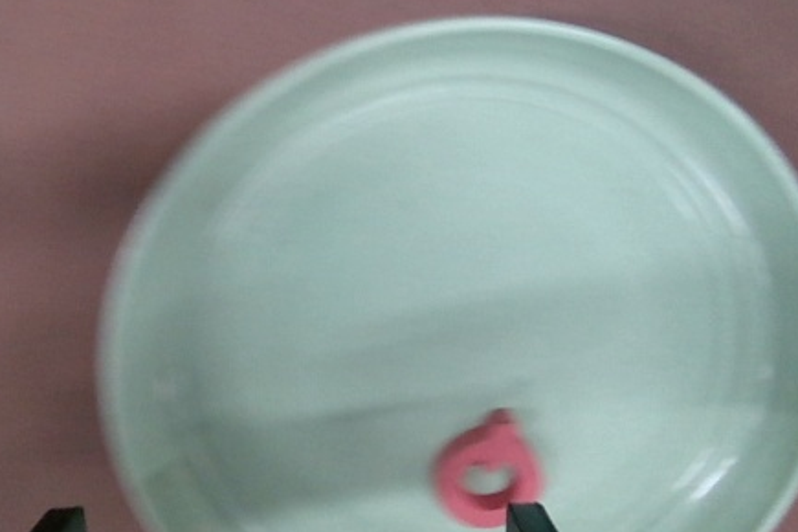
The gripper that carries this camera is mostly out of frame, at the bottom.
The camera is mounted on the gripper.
Up or down relative to the camera picture to get the arm pointing at the plate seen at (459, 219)?
Up.
The plate — how far ahead of the fingertips along the approach axis? No need to be exact.
4 centimetres.
Right or left: which way to slide the gripper toward the plate?
Right.
